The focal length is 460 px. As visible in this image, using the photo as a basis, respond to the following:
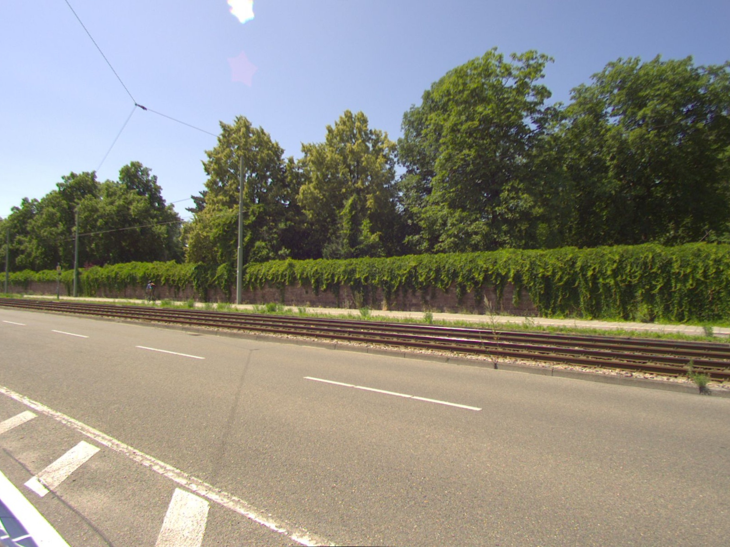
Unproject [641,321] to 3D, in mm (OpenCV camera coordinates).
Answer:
(10404, 1750, 17673)

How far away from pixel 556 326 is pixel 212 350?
12.1 m

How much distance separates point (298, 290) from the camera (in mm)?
29603

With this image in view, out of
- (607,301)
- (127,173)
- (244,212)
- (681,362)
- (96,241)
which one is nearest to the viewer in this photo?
(681,362)

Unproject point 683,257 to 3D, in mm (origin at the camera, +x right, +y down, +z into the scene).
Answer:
(11516, -571, 17018)

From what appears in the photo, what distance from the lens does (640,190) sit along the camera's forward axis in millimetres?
23258

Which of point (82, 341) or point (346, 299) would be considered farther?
point (346, 299)

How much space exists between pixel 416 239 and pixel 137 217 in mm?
36299

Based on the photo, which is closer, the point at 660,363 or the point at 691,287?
the point at 660,363

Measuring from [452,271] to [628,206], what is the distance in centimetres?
953

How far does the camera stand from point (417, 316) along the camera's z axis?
21.8 meters

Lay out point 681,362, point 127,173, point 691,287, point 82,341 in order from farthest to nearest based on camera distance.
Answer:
point 127,173 → point 691,287 → point 82,341 → point 681,362

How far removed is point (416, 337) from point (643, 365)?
7.06 m

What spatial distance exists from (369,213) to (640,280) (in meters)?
21.1

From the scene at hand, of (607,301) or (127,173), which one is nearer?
(607,301)

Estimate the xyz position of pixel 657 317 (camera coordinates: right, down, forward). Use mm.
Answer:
(10904, 1581, 17500)

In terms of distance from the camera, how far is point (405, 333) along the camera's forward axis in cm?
1525

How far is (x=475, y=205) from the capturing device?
24796 mm

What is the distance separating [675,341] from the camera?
1269 centimetres

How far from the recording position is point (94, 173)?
62129 mm

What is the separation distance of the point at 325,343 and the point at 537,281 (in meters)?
12.0

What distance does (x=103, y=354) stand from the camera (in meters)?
9.85

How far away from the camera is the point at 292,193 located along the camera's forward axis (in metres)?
37.8
